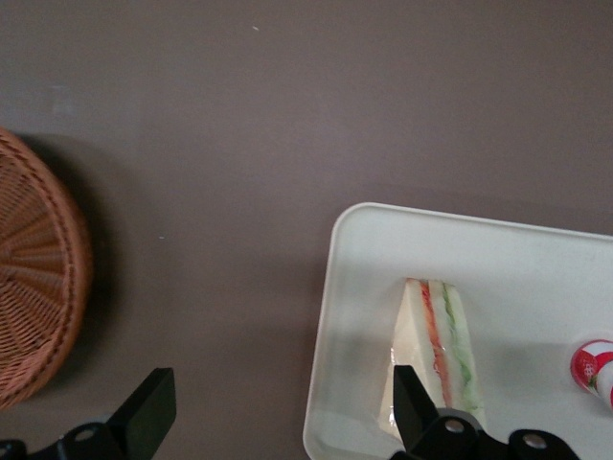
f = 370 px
depth at the spot at pixel [556, 315] (millimetres): 331
the spot at pixel [289, 83] observed depth (millimetres): 346
the spot at pixel [296, 408] depth from viewpoint (millimetres): 372
